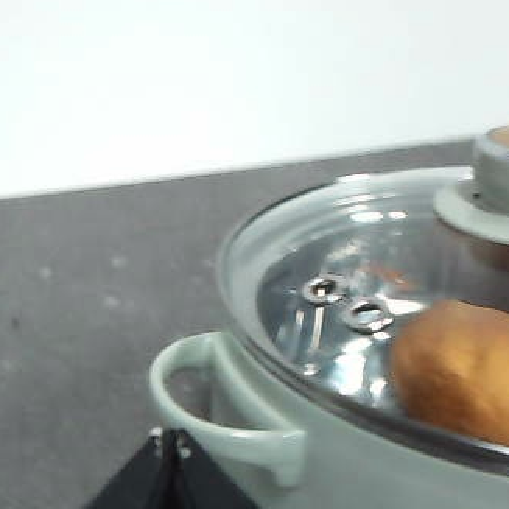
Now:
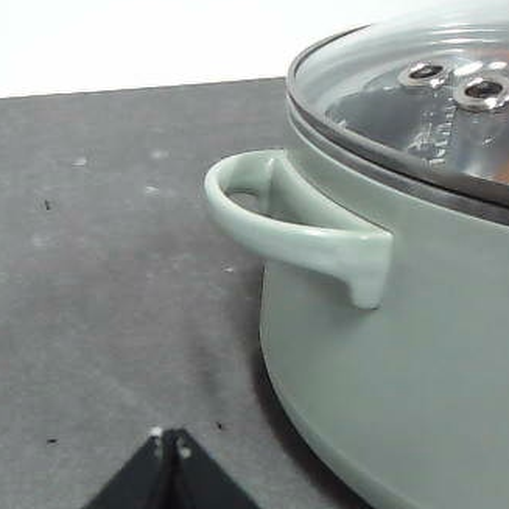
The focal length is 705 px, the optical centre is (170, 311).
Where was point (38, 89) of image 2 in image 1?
[3, 192]
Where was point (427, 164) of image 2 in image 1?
[325, 385]
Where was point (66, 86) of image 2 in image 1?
[29, 188]
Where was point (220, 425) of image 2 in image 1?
out of view
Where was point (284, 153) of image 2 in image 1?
[217, 336]
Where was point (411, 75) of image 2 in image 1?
[312, 289]
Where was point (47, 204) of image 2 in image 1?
[15, 322]
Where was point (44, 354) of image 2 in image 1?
[17, 488]
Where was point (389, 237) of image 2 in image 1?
[303, 434]
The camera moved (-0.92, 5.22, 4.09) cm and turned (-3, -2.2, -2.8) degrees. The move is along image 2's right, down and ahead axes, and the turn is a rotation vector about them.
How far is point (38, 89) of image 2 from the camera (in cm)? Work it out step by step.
Same point in image 1: (3, 192)
Lens distortion: small
Without the rotation = (3, 192) rotated by (3, 2.2, 2.8) degrees = (37, 147)
Disparity in y = 147 - 89 = 58 px
Pixels from centre = 147 - 311 = -164 px
Depth = (focal length × move down - pixels from centre × move ahead) / disparity = (705 × 5.22 - (-164) × 4.09) / 58 = (3680.1 - (-670.76)) / 58 = 4350.86 / 58 = 75.0 cm
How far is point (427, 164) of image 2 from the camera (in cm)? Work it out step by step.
Same point in image 1: (325, 385)
Lens distortion: small
Without the rotation = (325, 385) rotated by (3, 2.2, 2.8) degrees = (350, 357)
Disparity in y = 357 - 164 = 193 px
Pixels from centre = 357 - 311 = 46 px
Depth = (focal length × move down - pixels from centre × move ahead) / disparity = (705 × 5.22 - 46 × 4.09) / 193 = (3680.1 - 188.14) / 193 = 3491.96 / 193 = 18.1 cm
